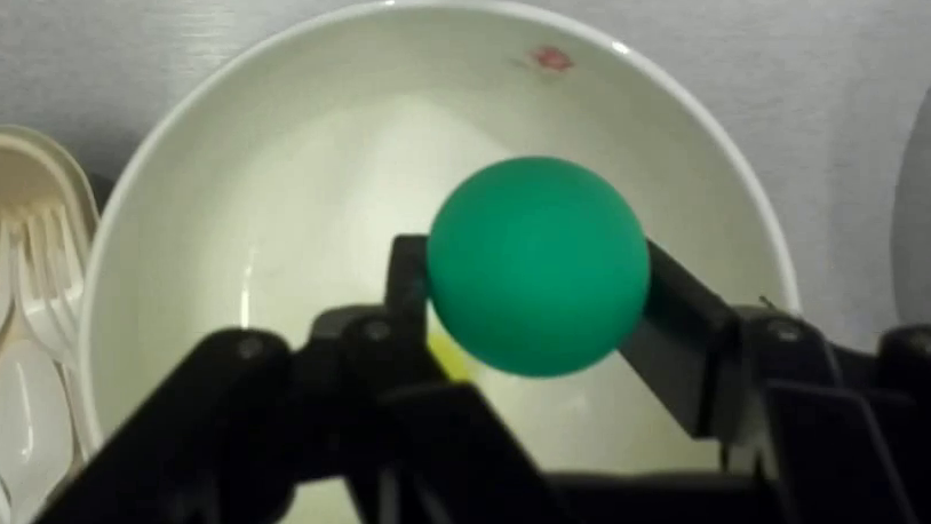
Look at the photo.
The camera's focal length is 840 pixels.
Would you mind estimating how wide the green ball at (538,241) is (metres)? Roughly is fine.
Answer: 0.04 m
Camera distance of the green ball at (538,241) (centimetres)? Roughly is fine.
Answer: 14 cm
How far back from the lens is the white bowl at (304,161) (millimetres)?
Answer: 257 mm
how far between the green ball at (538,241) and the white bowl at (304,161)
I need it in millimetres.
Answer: 124 mm
